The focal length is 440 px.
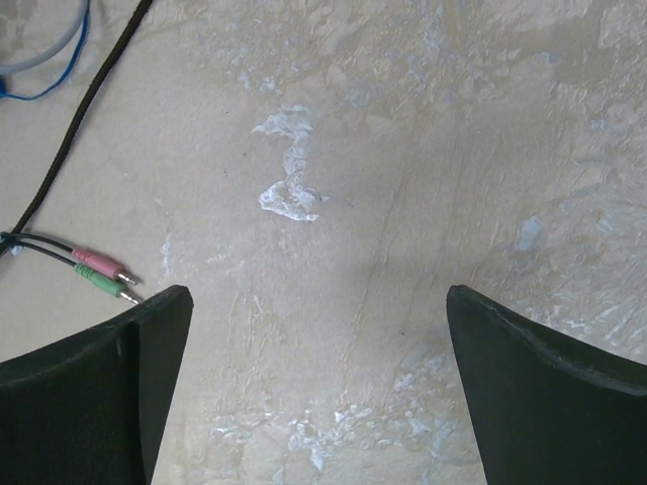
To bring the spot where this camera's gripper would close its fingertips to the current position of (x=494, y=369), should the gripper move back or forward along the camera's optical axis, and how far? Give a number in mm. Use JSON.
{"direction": "back", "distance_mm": 40}

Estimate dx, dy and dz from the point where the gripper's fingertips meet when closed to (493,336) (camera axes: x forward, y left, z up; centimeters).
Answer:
(-3.9, -4.5, -0.6)

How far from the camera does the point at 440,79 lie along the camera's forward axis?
0.199 m

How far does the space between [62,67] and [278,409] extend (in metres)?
0.245

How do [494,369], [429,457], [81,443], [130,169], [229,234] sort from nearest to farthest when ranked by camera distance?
[81,443] → [494,369] → [429,457] → [229,234] → [130,169]

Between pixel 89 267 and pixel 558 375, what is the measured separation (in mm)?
260

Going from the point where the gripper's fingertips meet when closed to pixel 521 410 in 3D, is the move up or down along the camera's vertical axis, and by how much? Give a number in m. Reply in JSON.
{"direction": "down", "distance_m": 0.019}

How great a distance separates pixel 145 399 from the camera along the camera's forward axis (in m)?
0.111

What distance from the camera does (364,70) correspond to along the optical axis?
21.0 centimetres

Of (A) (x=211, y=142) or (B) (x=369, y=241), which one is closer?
(B) (x=369, y=241)

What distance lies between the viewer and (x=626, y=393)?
0.205ft

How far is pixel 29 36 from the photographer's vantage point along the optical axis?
28.0 centimetres

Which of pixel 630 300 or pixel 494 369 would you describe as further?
pixel 630 300

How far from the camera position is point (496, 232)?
0.632 feet

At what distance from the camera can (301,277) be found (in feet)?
0.732

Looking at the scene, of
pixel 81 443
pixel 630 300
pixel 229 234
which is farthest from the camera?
pixel 229 234

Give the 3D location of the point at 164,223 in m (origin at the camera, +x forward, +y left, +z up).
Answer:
(0.250, 0.091, 0.011)

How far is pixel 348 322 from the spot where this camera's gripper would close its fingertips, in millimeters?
71

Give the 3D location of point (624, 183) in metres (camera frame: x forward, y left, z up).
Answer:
(0.177, -0.122, 0.024)

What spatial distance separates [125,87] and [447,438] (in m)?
0.257

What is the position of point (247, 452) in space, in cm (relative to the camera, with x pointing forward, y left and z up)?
(23.5, 4.2, -11.4)

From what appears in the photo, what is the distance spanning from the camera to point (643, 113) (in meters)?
0.174

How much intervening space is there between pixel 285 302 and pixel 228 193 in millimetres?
66

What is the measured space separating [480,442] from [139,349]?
0.312 feet

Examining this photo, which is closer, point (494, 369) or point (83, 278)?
point (494, 369)

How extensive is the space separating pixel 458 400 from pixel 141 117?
0.227 metres

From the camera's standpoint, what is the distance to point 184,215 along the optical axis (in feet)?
0.804
